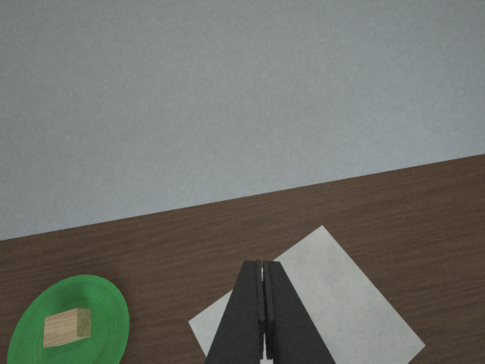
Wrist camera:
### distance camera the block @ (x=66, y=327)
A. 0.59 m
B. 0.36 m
B

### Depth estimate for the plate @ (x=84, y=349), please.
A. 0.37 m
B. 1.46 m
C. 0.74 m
A

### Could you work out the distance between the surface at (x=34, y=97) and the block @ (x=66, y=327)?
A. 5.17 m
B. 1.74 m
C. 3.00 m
B

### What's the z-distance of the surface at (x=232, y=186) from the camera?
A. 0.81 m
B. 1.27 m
B

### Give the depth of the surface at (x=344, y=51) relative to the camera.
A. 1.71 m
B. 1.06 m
A

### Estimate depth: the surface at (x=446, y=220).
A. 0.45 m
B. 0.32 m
A

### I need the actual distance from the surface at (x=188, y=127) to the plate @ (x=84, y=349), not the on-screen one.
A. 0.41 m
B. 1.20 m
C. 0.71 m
B

